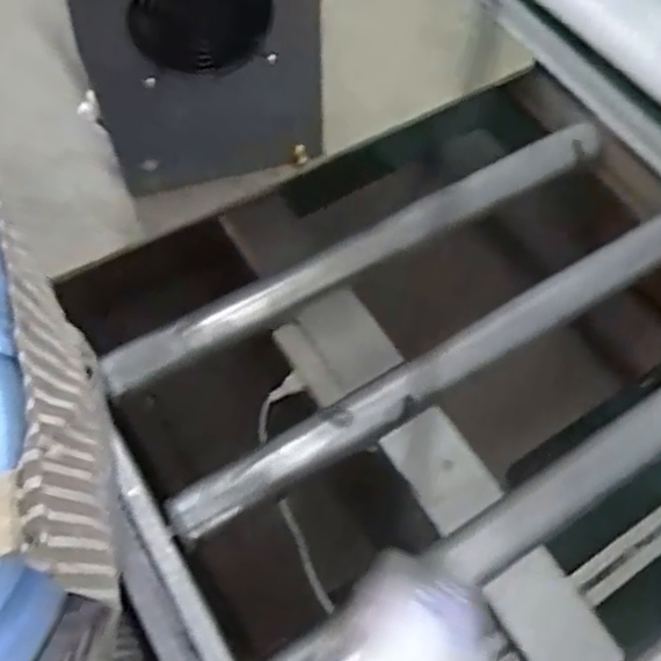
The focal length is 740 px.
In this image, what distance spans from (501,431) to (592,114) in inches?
28.27

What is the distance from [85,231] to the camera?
74.2cm

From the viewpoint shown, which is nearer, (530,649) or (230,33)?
(230,33)

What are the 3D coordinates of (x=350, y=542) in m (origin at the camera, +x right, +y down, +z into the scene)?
(0.031, 0.308, 1.097)

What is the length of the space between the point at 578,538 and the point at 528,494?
0.33m

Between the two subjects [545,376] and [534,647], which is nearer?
[534,647]

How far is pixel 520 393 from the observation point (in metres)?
1.42

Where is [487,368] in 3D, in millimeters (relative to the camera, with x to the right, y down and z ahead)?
(307, 73, 1433)

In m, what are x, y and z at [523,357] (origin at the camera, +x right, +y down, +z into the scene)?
(0.378, 0.053, 1.431)

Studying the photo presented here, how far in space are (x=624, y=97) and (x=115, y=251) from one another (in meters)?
0.58

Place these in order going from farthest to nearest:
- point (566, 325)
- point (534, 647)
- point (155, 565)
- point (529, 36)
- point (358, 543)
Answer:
point (566, 325) → point (358, 543) → point (529, 36) → point (534, 647) → point (155, 565)

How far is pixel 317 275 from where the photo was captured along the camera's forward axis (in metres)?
0.73

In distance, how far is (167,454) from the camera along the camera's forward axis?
925 millimetres

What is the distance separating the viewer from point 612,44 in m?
0.82

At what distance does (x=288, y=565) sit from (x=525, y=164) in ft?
1.80

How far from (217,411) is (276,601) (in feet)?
0.79

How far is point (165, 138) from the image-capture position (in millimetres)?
721

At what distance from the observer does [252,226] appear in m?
1.05

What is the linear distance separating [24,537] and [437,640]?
0.880 ft

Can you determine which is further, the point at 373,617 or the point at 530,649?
the point at 530,649

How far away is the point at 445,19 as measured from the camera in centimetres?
92.8

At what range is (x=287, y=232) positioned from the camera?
1050mm

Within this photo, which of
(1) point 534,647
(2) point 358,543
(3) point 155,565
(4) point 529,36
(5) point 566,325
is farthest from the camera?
(5) point 566,325
